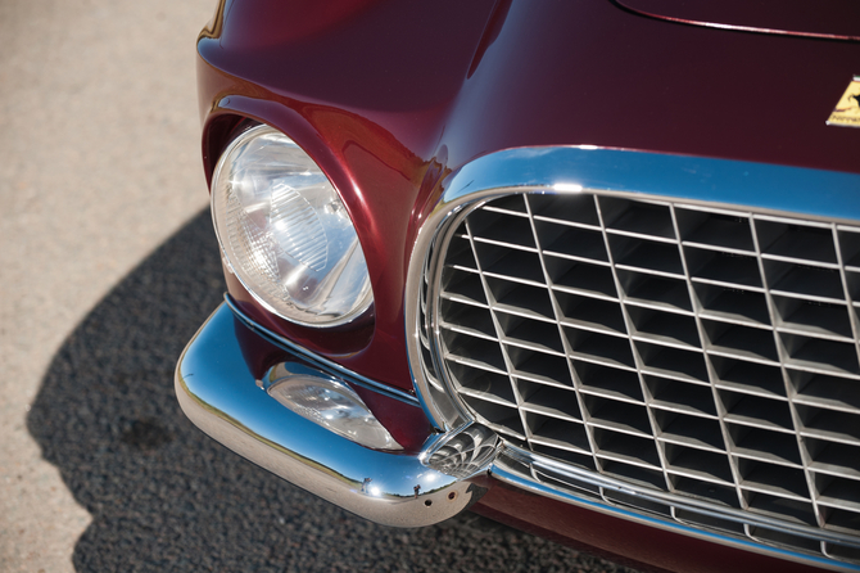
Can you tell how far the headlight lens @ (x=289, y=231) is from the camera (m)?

~0.998 m

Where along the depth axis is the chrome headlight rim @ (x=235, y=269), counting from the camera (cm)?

~103.4 cm

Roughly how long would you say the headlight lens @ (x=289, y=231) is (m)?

~0.175 m

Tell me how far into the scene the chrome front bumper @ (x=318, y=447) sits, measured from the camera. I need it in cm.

~98.5 cm

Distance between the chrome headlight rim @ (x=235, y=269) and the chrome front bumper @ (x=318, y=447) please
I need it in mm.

~175 mm

